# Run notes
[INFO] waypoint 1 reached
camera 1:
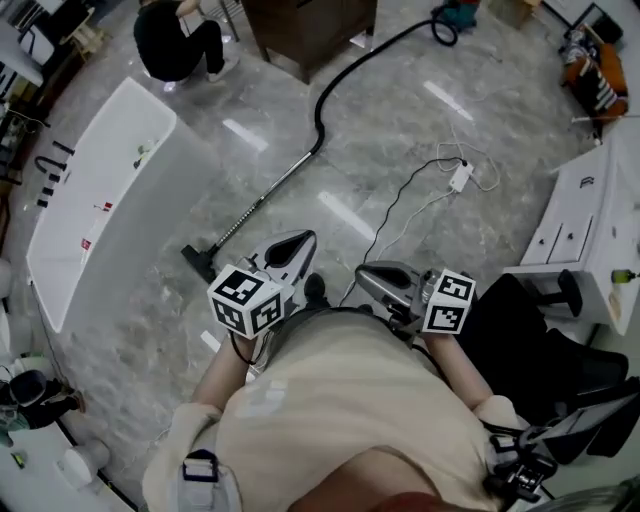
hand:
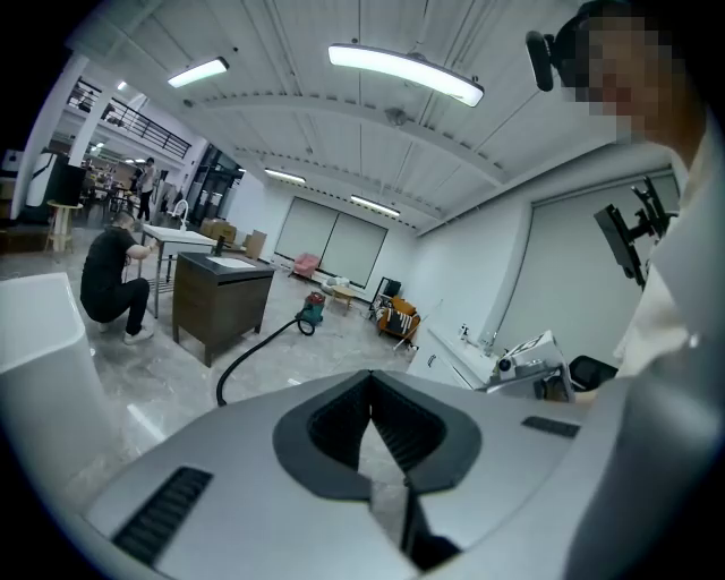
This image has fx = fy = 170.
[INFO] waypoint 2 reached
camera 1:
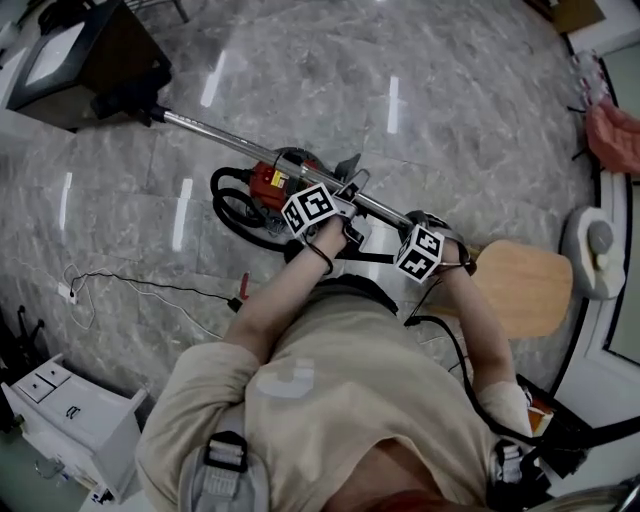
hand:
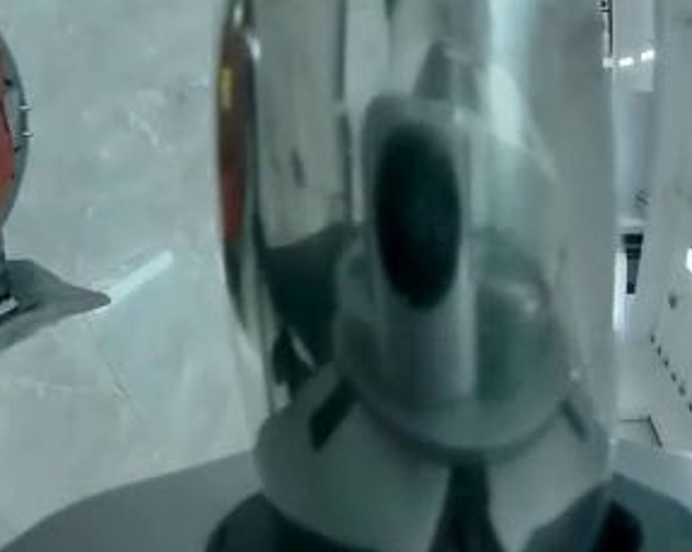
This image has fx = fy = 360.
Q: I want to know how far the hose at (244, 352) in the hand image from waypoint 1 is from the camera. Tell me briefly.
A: 132 cm, roughly.
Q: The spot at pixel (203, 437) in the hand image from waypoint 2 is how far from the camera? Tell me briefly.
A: I'd say 112 cm.
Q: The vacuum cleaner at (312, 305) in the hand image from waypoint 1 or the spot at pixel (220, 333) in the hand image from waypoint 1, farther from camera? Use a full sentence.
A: The vacuum cleaner at (312, 305) in the hand image from waypoint 1 is the more distant one.
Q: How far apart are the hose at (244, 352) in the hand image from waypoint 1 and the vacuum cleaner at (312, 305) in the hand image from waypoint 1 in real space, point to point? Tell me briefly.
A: Around 125 cm.
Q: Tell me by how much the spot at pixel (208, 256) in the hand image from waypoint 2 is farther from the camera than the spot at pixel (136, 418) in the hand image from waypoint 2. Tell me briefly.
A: 26 cm more distance.
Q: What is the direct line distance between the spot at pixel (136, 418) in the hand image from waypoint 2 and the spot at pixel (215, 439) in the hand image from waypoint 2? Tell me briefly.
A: They're about 34 cm apart.
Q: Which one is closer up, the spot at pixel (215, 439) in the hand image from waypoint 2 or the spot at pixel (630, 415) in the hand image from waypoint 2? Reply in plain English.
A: The spot at pixel (215, 439) in the hand image from waypoint 2, I think.
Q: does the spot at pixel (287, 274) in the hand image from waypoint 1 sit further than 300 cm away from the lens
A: yep
